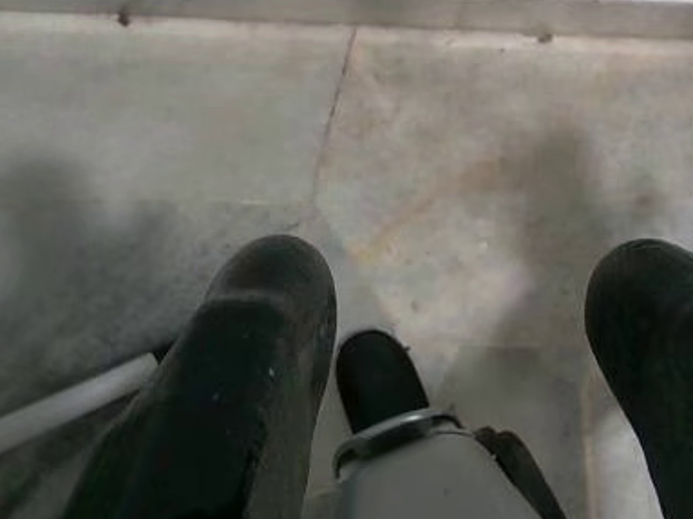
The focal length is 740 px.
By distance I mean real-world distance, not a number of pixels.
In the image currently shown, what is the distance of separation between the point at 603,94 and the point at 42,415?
1.870 feet

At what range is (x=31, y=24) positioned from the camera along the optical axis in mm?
694

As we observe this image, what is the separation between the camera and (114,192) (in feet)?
2.250

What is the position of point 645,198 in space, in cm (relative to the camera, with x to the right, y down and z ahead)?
(28.4, -5.7, 67.2)

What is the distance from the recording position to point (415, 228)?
2.218 feet

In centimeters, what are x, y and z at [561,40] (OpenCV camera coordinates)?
(20.9, -21.1, 68.2)

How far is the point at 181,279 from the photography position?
0.679 metres

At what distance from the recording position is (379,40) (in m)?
0.685

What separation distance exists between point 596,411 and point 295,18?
45.5cm

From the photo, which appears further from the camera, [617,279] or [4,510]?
[4,510]

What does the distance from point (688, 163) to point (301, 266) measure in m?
0.674

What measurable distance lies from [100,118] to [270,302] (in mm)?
659

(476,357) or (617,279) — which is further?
(476,357)

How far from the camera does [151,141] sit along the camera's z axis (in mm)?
684

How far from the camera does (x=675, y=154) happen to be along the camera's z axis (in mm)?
673

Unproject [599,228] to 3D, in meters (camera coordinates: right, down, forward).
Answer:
(0.239, -0.028, 0.672)

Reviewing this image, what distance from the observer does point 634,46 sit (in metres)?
0.676

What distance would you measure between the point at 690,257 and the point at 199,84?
0.640 metres

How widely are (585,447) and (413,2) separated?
1.395ft

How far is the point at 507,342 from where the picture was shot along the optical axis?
2.193 feet
